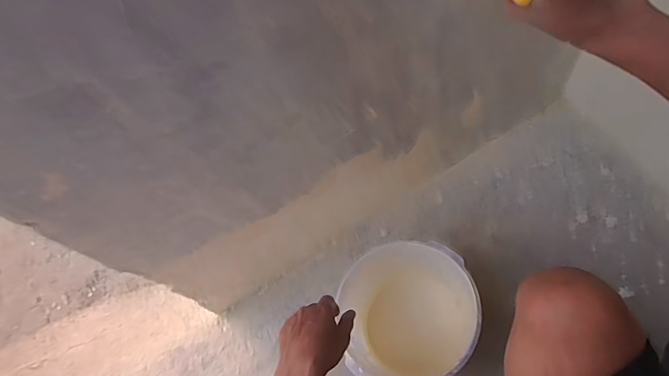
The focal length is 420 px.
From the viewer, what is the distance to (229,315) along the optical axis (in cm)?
87.3

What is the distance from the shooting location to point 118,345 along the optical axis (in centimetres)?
93.3

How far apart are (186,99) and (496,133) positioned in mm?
681

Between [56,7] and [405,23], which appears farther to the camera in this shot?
[405,23]

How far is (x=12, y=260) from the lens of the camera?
114.2 centimetres

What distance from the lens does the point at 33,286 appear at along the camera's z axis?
110.1 centimetres

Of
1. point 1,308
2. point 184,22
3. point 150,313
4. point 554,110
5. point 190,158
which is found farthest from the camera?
point 1,308

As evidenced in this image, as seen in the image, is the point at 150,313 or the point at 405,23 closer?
the point at 405,23

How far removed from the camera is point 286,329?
1.523ft

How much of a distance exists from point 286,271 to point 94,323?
1.578 ft

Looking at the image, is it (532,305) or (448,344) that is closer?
(532,305)

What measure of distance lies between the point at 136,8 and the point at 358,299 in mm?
550

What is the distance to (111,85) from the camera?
1.243 ft

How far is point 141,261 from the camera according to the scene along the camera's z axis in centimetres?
58.7

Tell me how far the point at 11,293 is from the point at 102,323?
0.291 meters

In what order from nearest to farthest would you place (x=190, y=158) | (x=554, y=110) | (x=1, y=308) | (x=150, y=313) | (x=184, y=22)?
1. (x=184, y=22)
2. (x=190, y=158)
3. (x=554, y=110)
4. (x=150, y=313)
5. (x=1, y=308)

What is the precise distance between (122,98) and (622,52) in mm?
418

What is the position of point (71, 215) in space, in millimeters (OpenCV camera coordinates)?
(-269, 30, 467)

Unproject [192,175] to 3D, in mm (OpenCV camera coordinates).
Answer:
(-164, -13, 517)

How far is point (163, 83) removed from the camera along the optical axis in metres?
0.403

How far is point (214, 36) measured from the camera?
0.391m

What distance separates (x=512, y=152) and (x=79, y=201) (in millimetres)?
770

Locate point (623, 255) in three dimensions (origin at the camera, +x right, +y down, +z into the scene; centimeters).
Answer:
(54.4, 12.7, 72.1)
